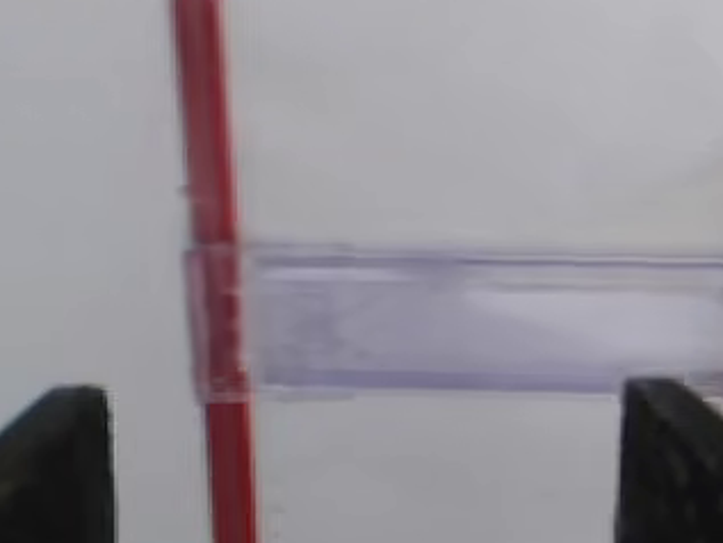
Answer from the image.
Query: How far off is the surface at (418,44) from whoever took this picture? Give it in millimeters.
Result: 239mm
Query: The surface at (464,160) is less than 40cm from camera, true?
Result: Yes
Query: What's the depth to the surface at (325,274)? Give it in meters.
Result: 0.260m
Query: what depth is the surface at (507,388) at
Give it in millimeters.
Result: 267mm
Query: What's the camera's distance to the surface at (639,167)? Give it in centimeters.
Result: 24.6cm
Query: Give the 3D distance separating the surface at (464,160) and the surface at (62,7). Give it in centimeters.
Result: 9.4cm
